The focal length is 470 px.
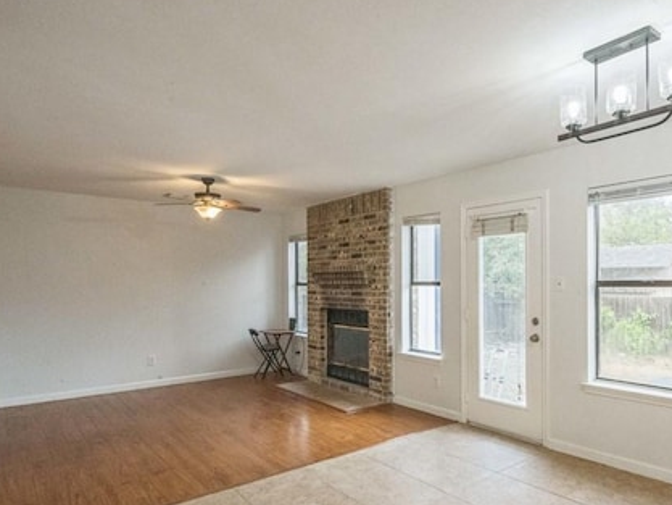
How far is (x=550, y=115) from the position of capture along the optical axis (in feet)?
9.45

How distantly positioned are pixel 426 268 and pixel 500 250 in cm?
106

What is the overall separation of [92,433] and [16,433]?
0.68 m

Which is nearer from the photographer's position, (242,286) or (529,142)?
(529,142)

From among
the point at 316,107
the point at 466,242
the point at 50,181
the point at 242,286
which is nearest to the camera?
the point at 316,107

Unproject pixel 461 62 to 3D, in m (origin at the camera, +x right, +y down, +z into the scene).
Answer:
(0.61, -0.91, 2.25)

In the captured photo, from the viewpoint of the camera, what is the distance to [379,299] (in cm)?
522

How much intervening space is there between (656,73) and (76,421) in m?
5.51

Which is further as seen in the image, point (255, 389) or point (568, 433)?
point (255, 389)

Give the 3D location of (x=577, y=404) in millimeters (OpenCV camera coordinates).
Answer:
(1865, 1169, 3323)

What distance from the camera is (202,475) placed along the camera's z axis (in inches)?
132

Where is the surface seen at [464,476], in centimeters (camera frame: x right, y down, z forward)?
(89, 155, 304)

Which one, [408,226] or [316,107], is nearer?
[316,107]

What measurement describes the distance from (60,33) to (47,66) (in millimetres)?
420

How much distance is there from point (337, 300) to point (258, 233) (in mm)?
2005

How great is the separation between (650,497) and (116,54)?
3.83 meters

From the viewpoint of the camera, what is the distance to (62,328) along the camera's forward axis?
19.1ft

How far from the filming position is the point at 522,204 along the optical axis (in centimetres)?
381

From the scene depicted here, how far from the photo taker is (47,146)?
3.98 metres

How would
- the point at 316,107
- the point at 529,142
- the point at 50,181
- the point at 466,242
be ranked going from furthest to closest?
the point at 50,181 > the point at 466,242 > the point at 529,142 > the point at 316,107

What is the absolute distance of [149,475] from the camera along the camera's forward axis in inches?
134

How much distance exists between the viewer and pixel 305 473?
3.25 metres

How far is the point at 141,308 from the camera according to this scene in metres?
6.29
